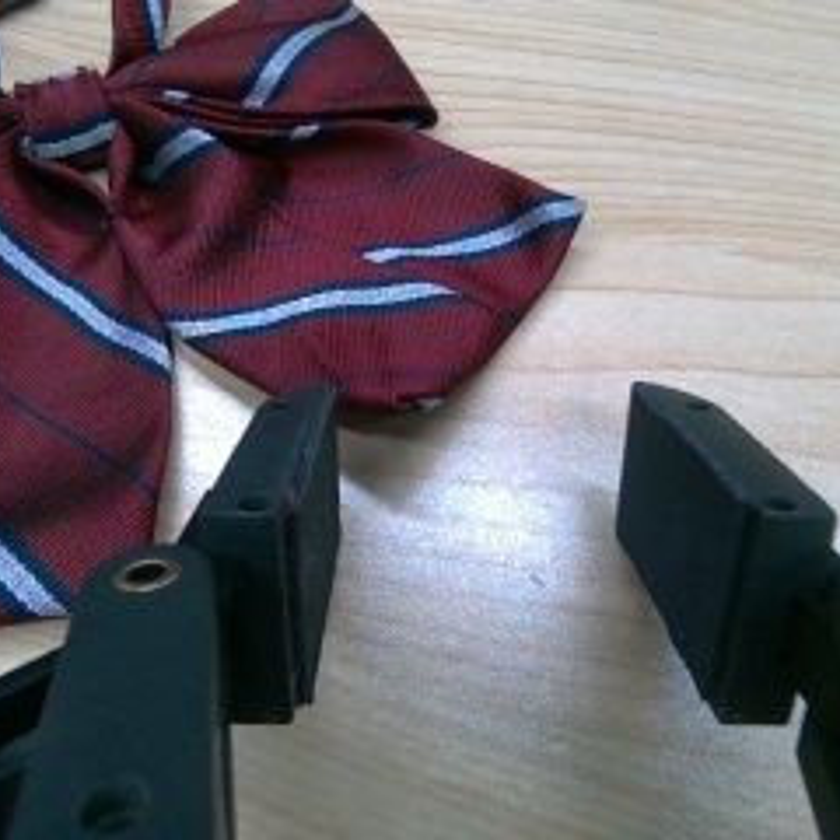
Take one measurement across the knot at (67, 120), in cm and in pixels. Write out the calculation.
Actual size ≈ 1.5 cm
Edges: (25, 129), (111, 112)
Apparent size = √((111 − 25)² + (129 − 112)²) = 88 px
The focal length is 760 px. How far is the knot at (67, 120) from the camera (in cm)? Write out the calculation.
Depth = focal length × actual size ÷ apparent size = 760 × 1.5 ÷ 88 = 13.0 cm
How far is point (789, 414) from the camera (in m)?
0.122
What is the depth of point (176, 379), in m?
0.123
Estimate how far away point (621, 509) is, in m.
0.111
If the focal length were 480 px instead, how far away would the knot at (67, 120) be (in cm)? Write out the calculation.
Depth = focal length × actual size ÷ apparent size = 480 × 1.5 ÷ 88 = 8.2 cm
